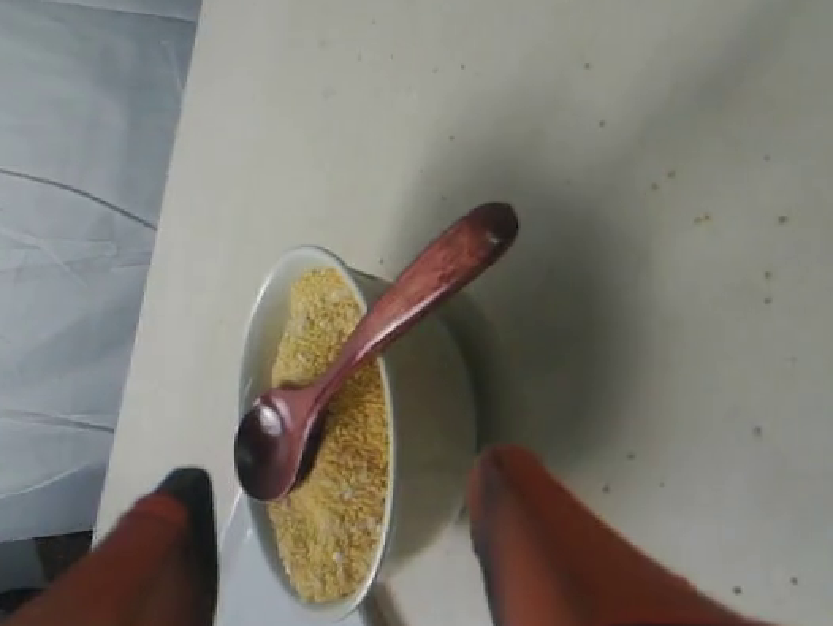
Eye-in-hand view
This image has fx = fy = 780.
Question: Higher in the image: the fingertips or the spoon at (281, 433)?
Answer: In the image, the spoon at (281, 433) appears higher than the fingertips.

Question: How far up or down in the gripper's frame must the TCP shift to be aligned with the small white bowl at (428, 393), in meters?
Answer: The gripper should go 0.03 meters down.

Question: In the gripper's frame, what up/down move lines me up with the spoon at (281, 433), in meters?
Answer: Shift 0.07 meters down.

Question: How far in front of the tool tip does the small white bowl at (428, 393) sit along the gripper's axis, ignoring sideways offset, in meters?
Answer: Looks like 0.11 meters.

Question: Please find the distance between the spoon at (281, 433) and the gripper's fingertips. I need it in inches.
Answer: Looks like 6 inches.

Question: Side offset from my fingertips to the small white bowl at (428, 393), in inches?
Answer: 1 inch to the right, more or less.

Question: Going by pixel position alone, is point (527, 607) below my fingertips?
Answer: Yes.

